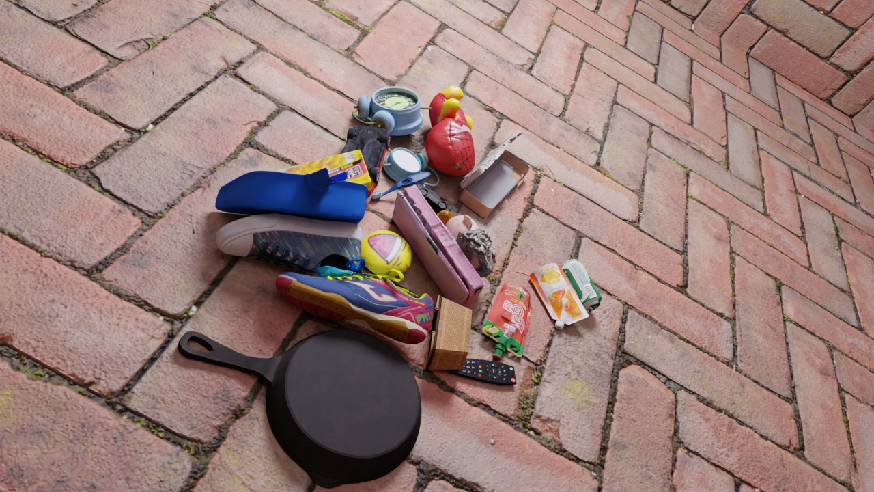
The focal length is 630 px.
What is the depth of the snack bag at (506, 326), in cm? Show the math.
Opposite edges: (514, 285), (498, 360)
Real size ≈ 13.5 cm
Size in pixels = √((514 - 498)² + (360 - 285)²) = 77 px
Distance = focal length · real size / size in pixels = 630 · 13.5 / 77 = 110.5 cm
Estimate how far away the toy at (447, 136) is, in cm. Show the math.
Opposite edges: (449, 85), (456, 176)
Real size ≈ 19.1 cm
Size in pixels = √((456 - 449)² + (176 - 85)²) = 91 px
Distance = focal length · real size / size in pixels = 630 · 19.1 / 91 = 132.2 cm
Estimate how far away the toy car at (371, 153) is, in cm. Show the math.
Opposite edges: (386, 130), (368, 193)
Real size ≈ 12.2 cm
Size in pixels = √((386 - 368)² + (193 - 130)²) = 66 px
Distance = focal length · real size / size in pixels = 630 · 12.2 / 66 = 116.5 cm
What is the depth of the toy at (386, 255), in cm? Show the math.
Opposite edges: (361, 253), (412, 253)
Real size ≈ 8.7 cm
Size in pixels = 412 - 361 = 51 px
Distance = focal length · real size / size in pixels = 630 · 8.7 / 51 = 107.5 cm
